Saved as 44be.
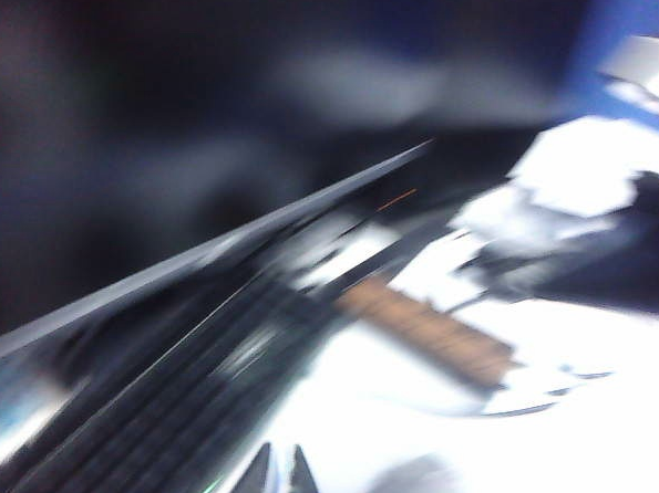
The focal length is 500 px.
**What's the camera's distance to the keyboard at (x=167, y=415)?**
416 mm.

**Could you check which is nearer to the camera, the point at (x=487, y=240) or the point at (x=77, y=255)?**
The point at (x=77, y=255).

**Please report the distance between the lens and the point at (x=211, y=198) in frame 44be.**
417 mm.

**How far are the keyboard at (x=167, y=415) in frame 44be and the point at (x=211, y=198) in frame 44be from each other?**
184 mm.

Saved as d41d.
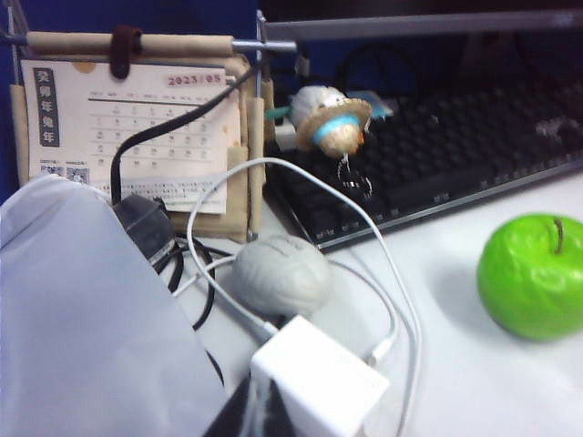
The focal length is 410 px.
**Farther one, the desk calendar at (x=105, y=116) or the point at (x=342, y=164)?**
The point at (x=342, y=164).

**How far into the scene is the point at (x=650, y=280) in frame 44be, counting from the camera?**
253 mm.

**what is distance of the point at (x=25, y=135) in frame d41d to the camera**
337 mm.

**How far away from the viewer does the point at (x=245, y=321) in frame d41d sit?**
297 mm.

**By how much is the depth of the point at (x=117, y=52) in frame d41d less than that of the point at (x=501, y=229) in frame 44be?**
453 mm.

